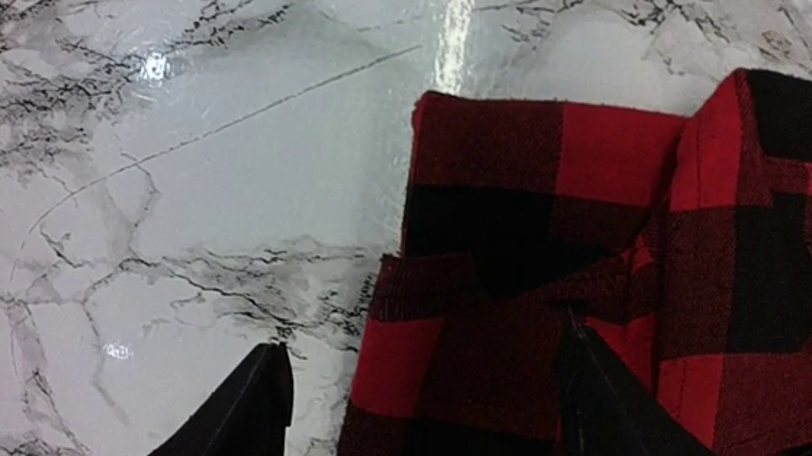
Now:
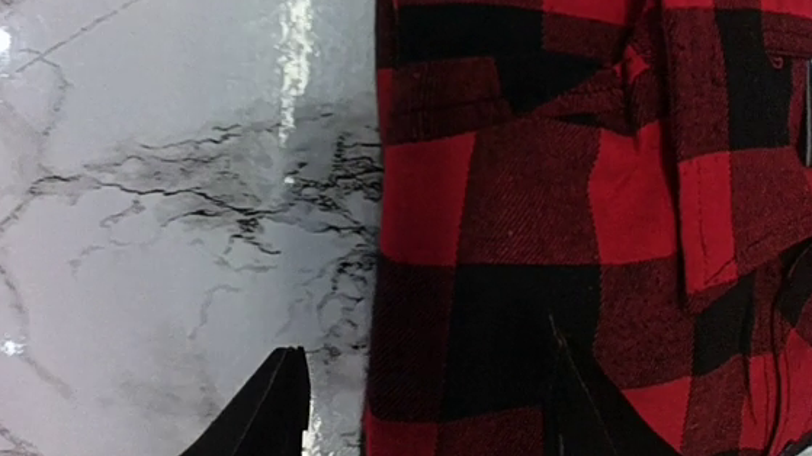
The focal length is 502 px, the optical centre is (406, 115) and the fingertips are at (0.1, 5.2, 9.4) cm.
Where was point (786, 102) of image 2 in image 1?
out of view
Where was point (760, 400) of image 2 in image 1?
out of view
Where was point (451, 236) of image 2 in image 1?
[410, 396]
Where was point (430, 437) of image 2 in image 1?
out of view
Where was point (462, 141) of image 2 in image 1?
[430, 323]
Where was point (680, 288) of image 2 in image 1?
out of view
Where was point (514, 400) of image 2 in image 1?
out of view
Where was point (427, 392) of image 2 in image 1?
out of view
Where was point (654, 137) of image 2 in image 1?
[647, 329]
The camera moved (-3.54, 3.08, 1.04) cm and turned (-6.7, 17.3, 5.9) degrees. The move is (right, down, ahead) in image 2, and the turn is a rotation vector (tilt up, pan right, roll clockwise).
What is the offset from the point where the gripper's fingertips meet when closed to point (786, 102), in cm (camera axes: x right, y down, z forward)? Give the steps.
Same point in image 1: out of view, so can't triangulate
Estimated depth ≈ 12.7 cm
Right of the camera ≈ 12.0 cm
Down from the camera ≈ -0.4 cm
From the fingertips = (right, down, depth) − fingertips = (12.0, -0.4, 12.7) − (0.1, 5.2, 9.4) = (11.9, -5.6, 3.3) cm
Would closing now pinch that exact spot? no
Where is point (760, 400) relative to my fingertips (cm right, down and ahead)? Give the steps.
Same point in image 1: out of view, so can't triangulate
Estimated depth ≈ 11.9 cm
Right of the camera ≈ 11.8 cm
Down from the camera ≈ 9.5 cm
From the fingertips = (right, down, depth) − fingertips = (11.8, 9.5, 11.9) − (0.1, 5.2, 9.4) = (11.7, 4.3, 2.5) cm
Would closing now pinch that exact spot? no
